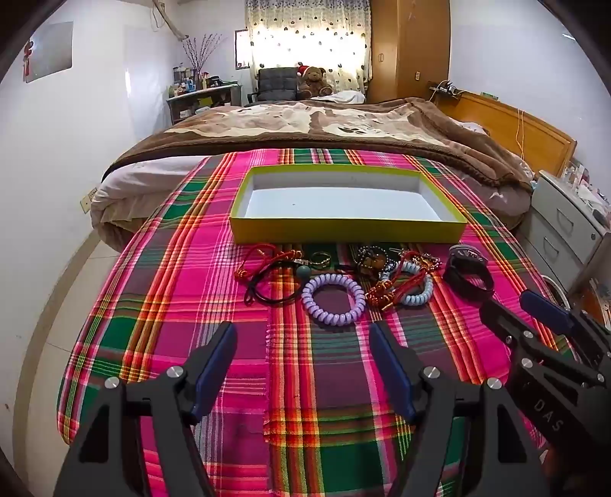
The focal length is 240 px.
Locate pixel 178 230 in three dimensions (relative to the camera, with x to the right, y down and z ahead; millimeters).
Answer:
(-158, -41, 268)

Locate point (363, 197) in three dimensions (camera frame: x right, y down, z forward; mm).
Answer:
(89, -96, 323)

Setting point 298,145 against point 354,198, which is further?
point 298,145

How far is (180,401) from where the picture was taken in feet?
0.198

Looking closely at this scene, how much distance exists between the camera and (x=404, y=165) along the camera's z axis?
17.20 inches

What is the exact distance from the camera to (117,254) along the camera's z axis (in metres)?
1.030

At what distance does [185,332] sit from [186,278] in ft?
0.204

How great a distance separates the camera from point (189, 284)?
0.207 metres

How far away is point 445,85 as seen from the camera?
4.175 ft

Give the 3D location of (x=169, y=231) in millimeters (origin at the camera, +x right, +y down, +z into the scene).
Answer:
(-170, -41, 266)

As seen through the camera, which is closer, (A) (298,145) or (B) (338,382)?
(B) (338,382)

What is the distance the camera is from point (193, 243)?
0.823 feet

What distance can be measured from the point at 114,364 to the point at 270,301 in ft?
0.502

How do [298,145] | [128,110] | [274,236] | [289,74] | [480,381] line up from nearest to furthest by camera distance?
[480,381] → [274,236] → [298,145] → [128,110] → [289,74]

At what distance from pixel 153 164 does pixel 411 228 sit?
692 millimetres

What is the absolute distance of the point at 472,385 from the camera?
0.207ft

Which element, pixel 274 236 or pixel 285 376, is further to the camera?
pixel 274 236

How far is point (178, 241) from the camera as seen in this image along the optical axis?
25.2cm

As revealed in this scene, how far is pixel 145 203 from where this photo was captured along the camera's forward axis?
1.911ft

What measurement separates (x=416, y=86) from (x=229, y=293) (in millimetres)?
2295

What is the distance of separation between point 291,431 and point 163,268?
201mm

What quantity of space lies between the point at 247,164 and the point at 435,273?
381 millimetres

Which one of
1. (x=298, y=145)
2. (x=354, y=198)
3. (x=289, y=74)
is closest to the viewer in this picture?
(x=354, y=198)
